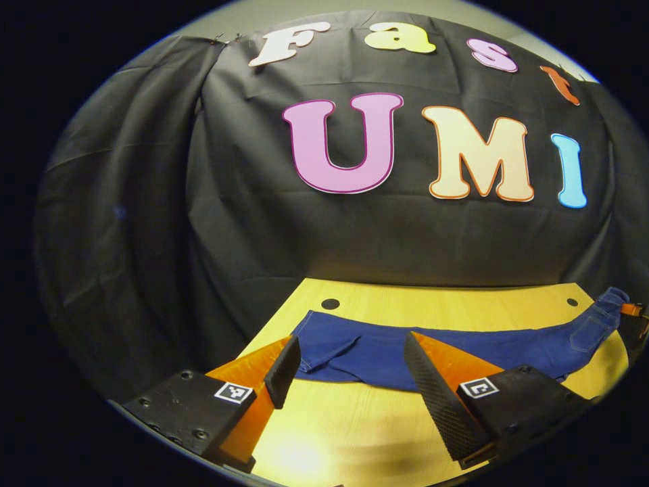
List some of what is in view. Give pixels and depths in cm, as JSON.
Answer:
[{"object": "jeans", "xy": [495, 348], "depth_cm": 31.1}]

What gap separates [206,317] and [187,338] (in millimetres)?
144

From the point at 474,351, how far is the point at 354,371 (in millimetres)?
266

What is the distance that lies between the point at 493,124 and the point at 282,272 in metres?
0.870

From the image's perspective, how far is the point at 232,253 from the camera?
0.766 m

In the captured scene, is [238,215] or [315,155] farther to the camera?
[238,215]

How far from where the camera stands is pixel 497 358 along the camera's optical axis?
0.929 ft

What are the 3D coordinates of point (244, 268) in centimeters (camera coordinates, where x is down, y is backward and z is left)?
(10.7, -78.2, 30.7)

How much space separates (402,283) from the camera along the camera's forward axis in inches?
25.06

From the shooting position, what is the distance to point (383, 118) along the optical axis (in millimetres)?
443

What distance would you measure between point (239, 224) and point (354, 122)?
516mm

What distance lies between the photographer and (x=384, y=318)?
1.655ft

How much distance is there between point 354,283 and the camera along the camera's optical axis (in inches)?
27.15

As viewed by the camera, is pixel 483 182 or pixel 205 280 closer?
pixel 483 182

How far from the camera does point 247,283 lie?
80.0 centimetres

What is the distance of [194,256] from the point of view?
0.788 metres

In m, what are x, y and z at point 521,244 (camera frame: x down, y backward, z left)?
(-0.001, -0.454, -0.593)
